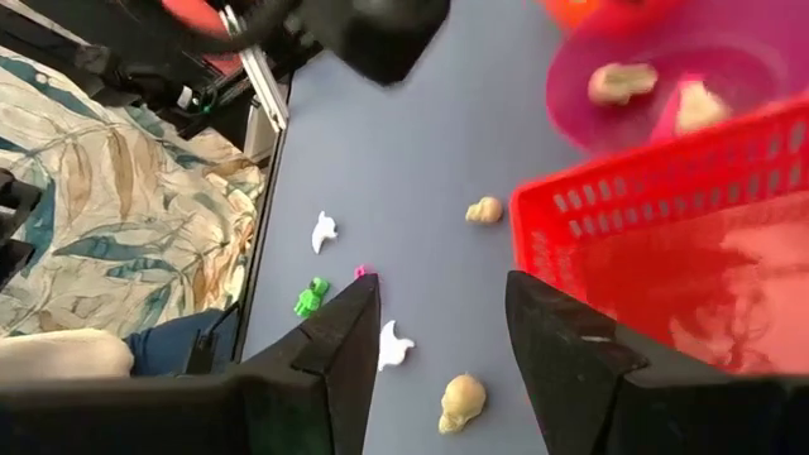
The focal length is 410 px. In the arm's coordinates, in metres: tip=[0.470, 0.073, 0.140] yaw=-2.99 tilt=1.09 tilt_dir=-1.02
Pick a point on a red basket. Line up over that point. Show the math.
Red basket: pixel (657, 253)
Spot straight below the gripper: (585, 390)
Gap right in the image ≈ 0.050 m
Gap up in the image ≈ 0.059 m
Image right, in the arm's axes = (cos(yaw), sin(yaw)) = (cos(-2.99), sin(-2.99)) = (-0.989, -0.151)
Image up, in the arm's axes = (-sin(yaw), cos(yaw)) = (0.151, -0.989)
Move = gap right × image right + gap up × image up = 0.050 × (-0.989, -0.151) + 0.059 × (0.151, -0.989) = (-0.041, -0.066) m
New position = tip + move = (0.470, 0.073) + (-0.041, -0.066) = (0.429, 0.007) m
Distance to move = √((-0.041)² + (-0.066)²) = 0.078 m
Lined up before the move (within 0.02 m)? 0.078 ≥ 0.02, so no
